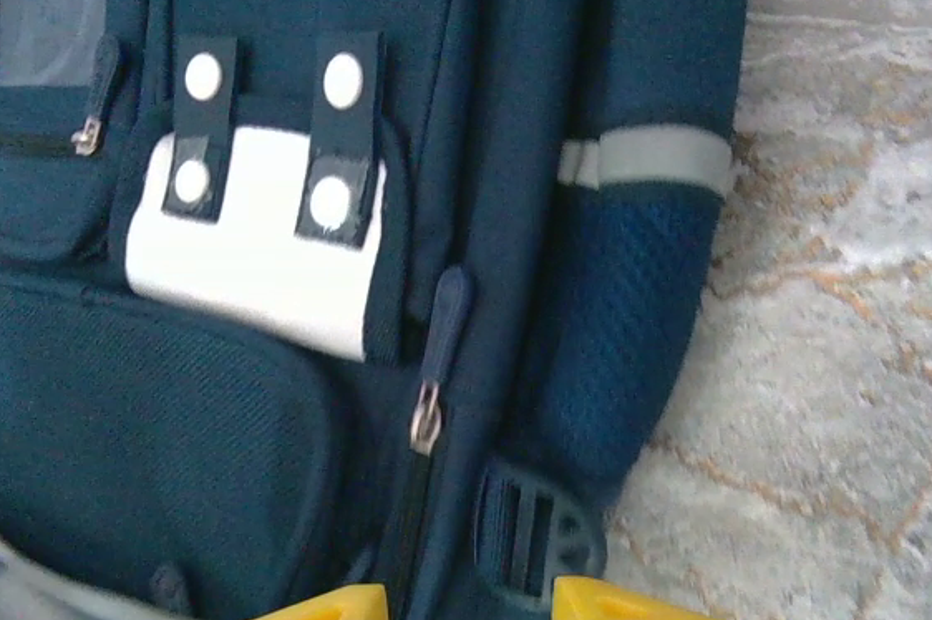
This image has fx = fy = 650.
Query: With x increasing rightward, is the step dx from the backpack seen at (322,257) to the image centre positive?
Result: Yes
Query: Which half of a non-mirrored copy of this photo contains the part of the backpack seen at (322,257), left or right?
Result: Left
